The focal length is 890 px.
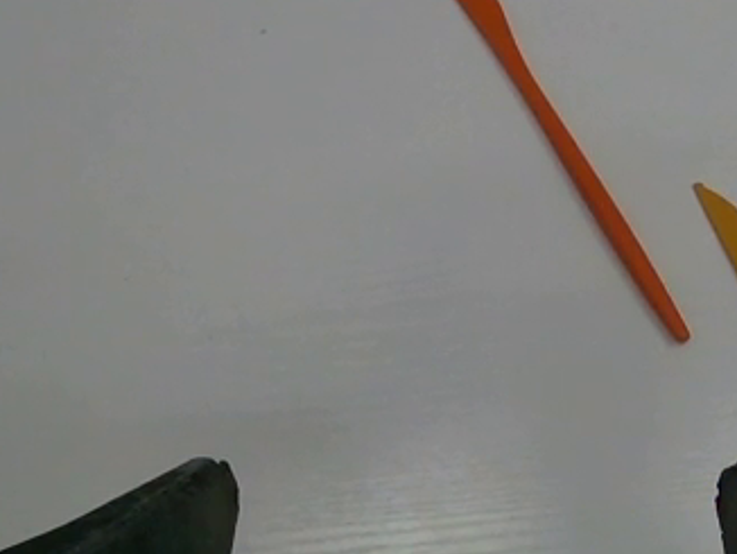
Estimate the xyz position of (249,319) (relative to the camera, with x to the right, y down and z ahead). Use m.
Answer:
(-0.039, 0.015, 0.308)

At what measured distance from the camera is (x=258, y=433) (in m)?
0.29

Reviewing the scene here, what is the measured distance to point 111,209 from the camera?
1.075ft

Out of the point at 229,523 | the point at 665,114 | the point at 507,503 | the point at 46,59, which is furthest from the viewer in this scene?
the point at 46,59

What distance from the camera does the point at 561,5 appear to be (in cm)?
34.1

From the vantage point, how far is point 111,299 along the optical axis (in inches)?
12.43

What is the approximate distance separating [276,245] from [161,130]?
0.203ft

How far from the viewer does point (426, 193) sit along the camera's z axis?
31.8 cm

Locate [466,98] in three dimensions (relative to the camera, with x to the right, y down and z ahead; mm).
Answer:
(37, -65, 330)

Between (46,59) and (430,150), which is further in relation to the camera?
(46,59)

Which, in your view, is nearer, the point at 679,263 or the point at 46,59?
the point at 679,263

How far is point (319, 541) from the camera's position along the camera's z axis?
0.916ft

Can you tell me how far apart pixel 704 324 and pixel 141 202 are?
0.20 m

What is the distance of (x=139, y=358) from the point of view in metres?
0.31

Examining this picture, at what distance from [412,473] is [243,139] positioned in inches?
5.32

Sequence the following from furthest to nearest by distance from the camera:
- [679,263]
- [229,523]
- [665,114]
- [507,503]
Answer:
1. [665,114]
2. [679,263]
3. [507,503]
4. [229,523]

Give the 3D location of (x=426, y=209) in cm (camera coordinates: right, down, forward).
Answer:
(2.1, -2.3, 31.6)

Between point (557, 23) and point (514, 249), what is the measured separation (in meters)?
0.09

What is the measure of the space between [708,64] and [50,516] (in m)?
0.28

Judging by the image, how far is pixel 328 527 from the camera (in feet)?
0.92

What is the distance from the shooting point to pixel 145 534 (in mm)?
118

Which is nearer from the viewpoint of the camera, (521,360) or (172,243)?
(521,360)
